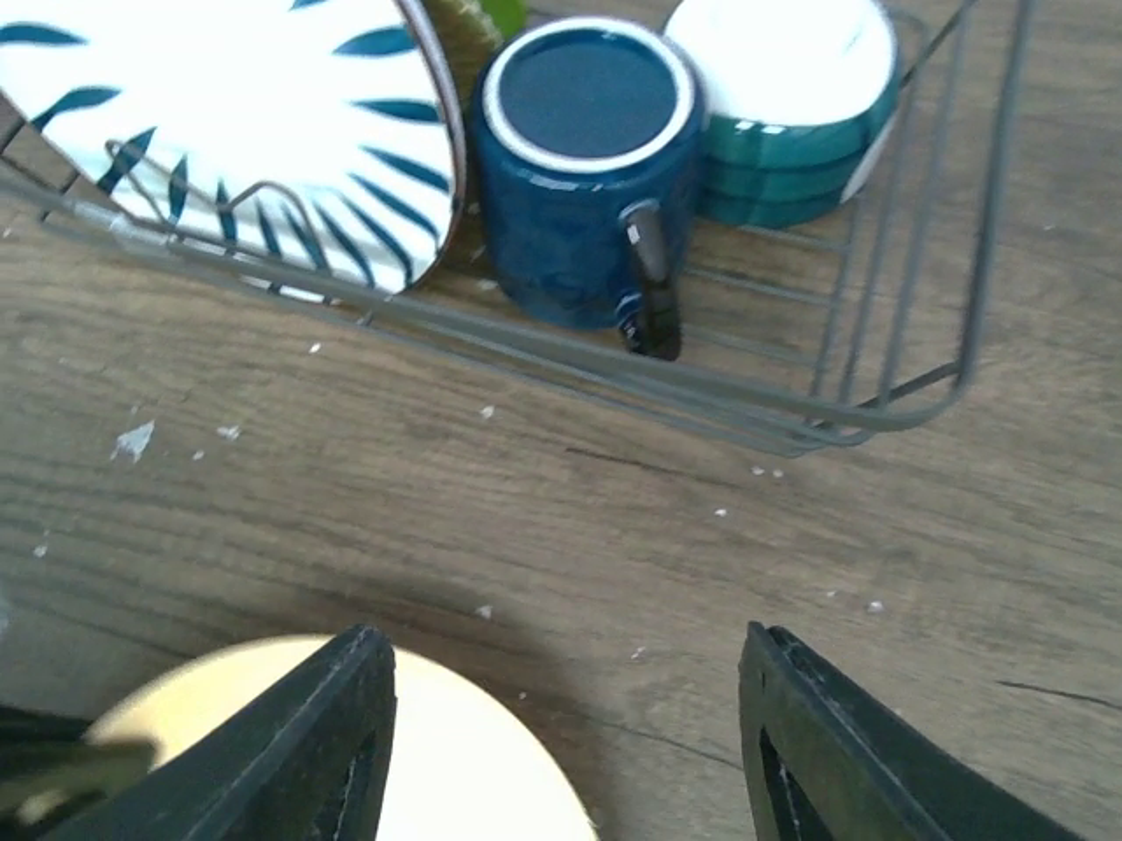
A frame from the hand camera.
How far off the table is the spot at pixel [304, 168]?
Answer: 7.3 cm
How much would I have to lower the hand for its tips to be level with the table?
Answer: 18.3 cm
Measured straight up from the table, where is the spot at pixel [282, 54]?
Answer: 11.7 cm
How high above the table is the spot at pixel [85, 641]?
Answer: 0.0 cm
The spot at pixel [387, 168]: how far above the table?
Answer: 8.6 cm
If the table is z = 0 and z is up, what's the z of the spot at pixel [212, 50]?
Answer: 11.2 cm
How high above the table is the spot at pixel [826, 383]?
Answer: 0.0 cm
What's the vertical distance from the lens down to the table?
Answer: 28.4 cm
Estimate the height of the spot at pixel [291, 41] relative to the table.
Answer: 12.3 cm
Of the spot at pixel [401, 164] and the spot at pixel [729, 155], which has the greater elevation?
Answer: the spot at pixel [401, 164]
